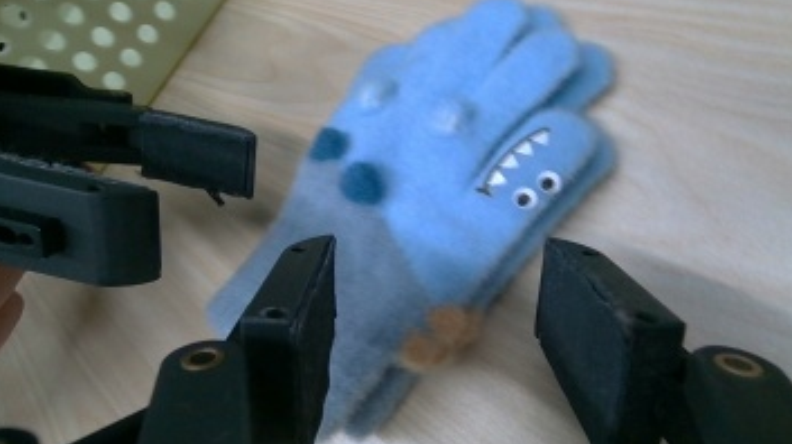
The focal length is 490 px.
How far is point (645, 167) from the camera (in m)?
0.127
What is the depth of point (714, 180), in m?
0.117
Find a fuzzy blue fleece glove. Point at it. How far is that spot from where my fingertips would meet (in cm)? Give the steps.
Where the fingertips would meet: pixel (428, 266), depth: about 11.2 cm
Fuzzy blue fleece glove: pixel (461, 153), depth: about 13.9 cm
Ahead = object depth - fingertip depth = 13.9 - 11.2 = 2.7 cm
Right of the fingertips: about 1.2 cm
Down from the fingertips: about -3.0 cm
Distance = sqrt(ahead^2 + right^2 + down^2) = sqrt(2.7^2 + 1.2^2 + (-3.0)^2) = 4.2 cm
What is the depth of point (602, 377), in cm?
7.4
